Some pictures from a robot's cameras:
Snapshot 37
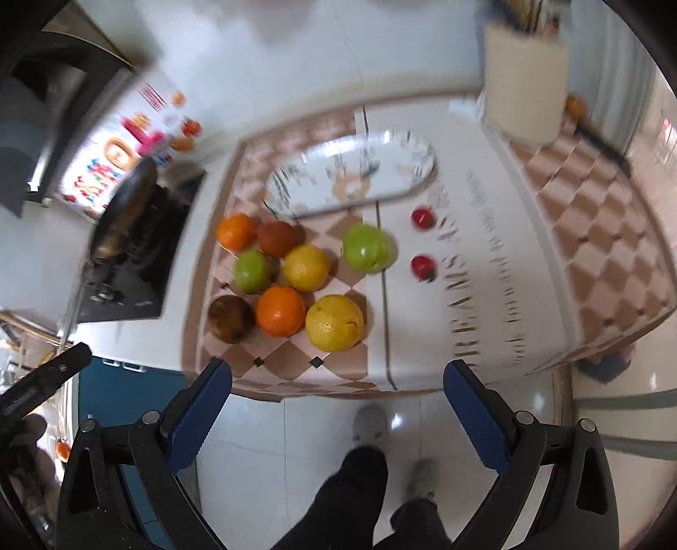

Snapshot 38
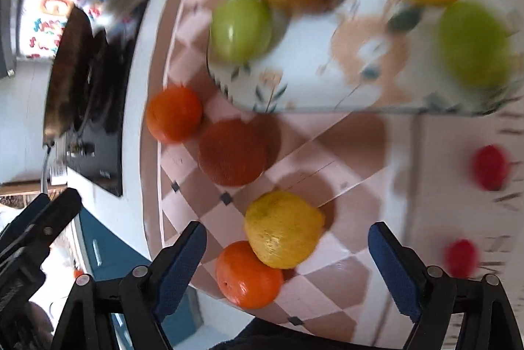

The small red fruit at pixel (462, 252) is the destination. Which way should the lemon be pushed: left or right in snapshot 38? Right
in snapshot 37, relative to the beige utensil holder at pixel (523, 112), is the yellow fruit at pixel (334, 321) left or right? Left
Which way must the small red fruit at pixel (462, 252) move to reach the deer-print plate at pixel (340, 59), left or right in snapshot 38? Left
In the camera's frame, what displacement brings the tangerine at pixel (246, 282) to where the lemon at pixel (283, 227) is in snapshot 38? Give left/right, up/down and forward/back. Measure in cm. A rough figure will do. 3 cm to the right, 5 cm up, 2 cm back
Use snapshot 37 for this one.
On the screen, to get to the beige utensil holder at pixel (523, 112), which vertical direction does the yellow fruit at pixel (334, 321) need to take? Up
